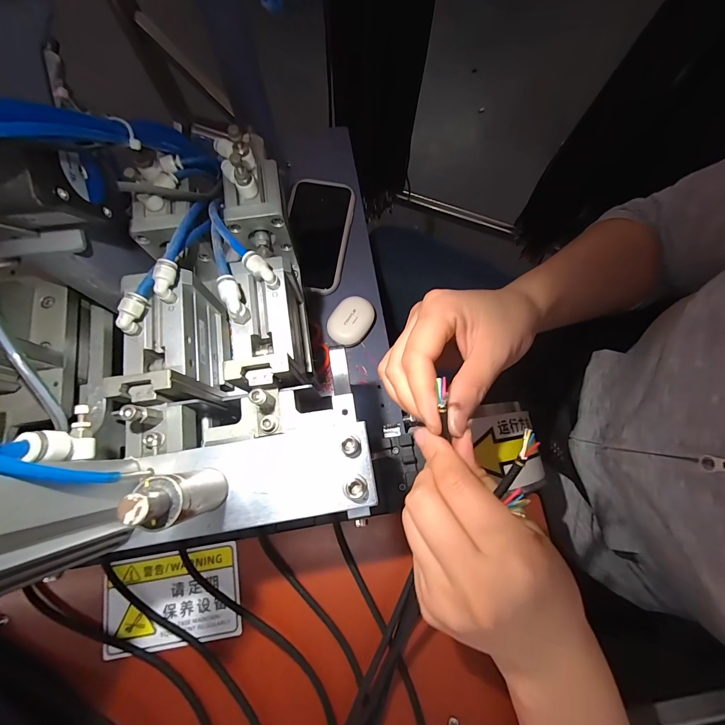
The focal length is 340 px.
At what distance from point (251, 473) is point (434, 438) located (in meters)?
0.094

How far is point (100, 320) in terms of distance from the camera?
0.287 metres

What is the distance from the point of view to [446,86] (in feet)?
4.716

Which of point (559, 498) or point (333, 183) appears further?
point (333, 183)

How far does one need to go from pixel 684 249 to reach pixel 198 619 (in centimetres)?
42.4

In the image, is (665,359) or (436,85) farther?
(436,85)

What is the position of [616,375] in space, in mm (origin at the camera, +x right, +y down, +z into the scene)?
(212, 11, 285)

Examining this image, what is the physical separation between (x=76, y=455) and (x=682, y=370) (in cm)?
31.8

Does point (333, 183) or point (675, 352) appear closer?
point (675, 352)

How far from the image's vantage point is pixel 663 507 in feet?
0.648

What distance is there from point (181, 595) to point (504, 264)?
2.942 ft

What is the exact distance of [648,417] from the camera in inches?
8.29

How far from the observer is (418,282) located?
51.6 centimetres

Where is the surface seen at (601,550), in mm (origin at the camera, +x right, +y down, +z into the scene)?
(212, 167, 304)

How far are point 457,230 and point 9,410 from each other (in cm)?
88.9

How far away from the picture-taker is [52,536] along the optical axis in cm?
11.8

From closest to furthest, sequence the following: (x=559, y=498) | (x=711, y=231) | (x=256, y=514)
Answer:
(x=256, y=514)
(x=711, y=231)
(x=559, y=498)

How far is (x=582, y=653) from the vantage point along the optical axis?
16.6 cm

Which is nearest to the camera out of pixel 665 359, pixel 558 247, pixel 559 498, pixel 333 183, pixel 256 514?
pixel 256 514

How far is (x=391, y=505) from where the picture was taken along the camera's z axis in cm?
23.5

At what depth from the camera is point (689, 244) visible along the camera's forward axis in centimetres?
25.1

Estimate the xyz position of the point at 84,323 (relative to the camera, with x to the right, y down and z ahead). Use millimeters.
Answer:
(-228, -32, 281)

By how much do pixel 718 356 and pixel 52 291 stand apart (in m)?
0.434
